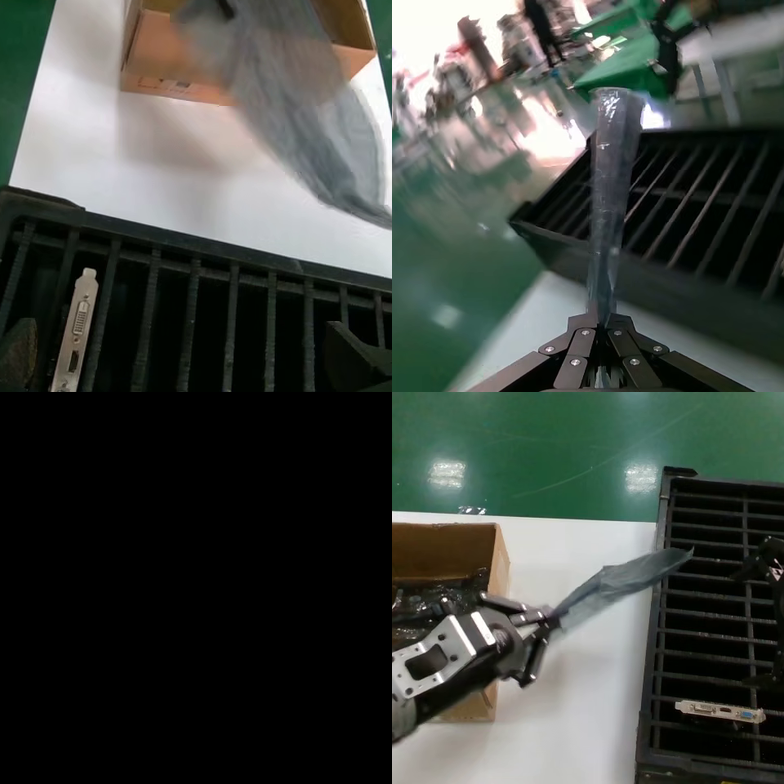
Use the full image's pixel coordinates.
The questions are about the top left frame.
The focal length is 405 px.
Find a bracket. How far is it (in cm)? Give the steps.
Position in the image: (76, 331)
Edges: (64, 331), (88, 337)
Size in pixels = √((88 − 64)² + (337 − 331)²) = 25 px
True size ≈ 2.1 cm
Depth = focal length × true size / size in pixels = 405 × 2.1 / 25 = 34.0 cm
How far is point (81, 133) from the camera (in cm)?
56.0
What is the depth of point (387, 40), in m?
1.96
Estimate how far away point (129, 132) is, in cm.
57.8
